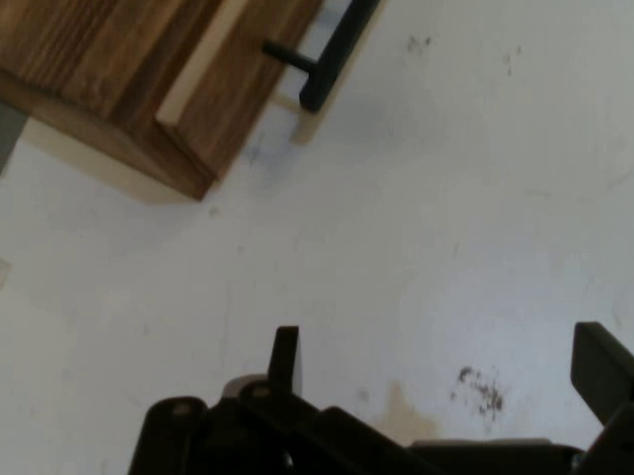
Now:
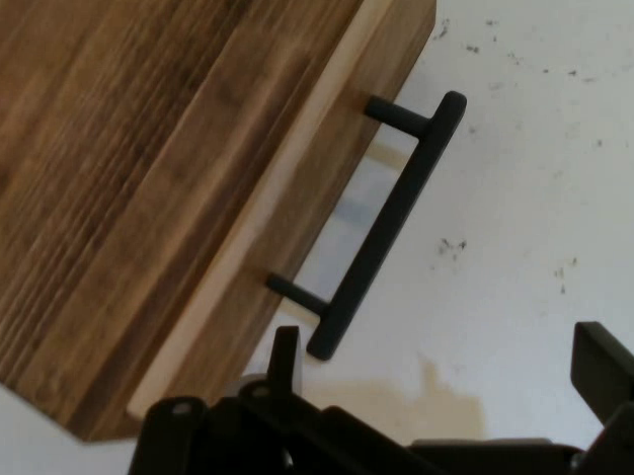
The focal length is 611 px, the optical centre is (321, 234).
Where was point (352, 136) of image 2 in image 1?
out of view
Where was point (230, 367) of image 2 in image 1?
[232, 129]
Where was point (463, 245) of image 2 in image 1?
[428, 41]
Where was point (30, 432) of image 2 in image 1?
[50, 210]
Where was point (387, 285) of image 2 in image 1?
[363, 76]
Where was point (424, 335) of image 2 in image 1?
[395, 114]
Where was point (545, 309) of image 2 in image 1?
[494, 87]
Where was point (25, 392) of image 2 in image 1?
[71, 95]
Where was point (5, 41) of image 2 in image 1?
out of view
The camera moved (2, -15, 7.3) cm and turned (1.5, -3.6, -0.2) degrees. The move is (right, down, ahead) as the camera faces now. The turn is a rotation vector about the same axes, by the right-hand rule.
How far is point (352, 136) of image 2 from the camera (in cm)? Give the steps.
Match in image 1: out of view, so can't triangulate
Estimated depth ≈ 39.3 cm
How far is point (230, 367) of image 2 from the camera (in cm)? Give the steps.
Match in image 1: (232, 129)
Lens distortion: small
Without the rotation = (232, 129) rotated by (-1.5, 3.6, 0.2) degrees = (272, 146)
Disparity in y = 146 - 367 = -221 px
Pixels from centre = 146 - 234 = -88 px
Depth = (focal length × move down - pixels from centre × move ahead) / disparity = (611 × (-15) - (-88) × 7.3) / (-221) = (-9165 - (-642.4)) / (-221) = -8522.6 / (-221) = 38.6 cm
